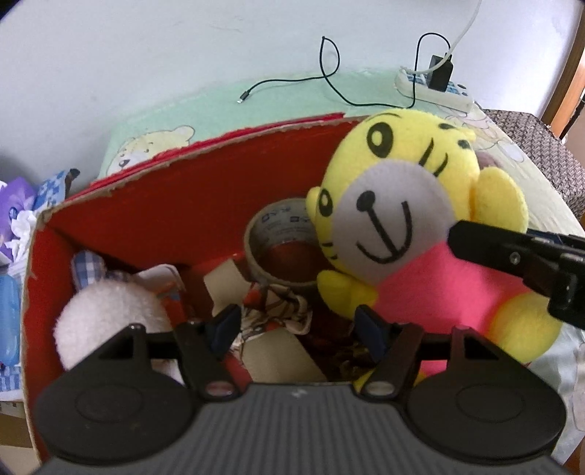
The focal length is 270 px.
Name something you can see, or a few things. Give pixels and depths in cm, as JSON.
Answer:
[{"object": "red cardboard box", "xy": [175, 190], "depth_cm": 17.2}, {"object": "tape roll", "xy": [281, 249], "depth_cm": 26.3}, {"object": "yellow tiger plush", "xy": [409, 234], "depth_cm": 12.7}, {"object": "white plush", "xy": [109, 321], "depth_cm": 11.8}]

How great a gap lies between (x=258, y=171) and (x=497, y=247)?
158 millimetres

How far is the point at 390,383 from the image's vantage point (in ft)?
0.198

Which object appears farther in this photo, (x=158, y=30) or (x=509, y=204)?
(x=158, y=30)

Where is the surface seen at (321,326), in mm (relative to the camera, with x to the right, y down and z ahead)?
(17, 67, 211)

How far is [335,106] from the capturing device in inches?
16.80

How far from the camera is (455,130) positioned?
0.376ft

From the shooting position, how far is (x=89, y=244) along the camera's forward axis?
17.1 cm

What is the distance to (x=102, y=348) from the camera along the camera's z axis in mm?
68

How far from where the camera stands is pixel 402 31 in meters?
0.456

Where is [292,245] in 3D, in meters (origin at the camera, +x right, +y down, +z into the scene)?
(-0.008, 0.002, 0.265)

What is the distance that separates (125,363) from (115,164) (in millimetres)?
413

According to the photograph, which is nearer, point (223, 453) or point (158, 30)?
point (223, 453)

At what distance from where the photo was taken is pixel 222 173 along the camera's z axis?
178 mm

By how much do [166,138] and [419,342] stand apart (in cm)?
44.5

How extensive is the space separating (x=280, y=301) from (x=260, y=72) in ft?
1.611

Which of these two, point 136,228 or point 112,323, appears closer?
point 112,323

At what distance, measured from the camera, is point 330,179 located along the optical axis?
0.156 metres
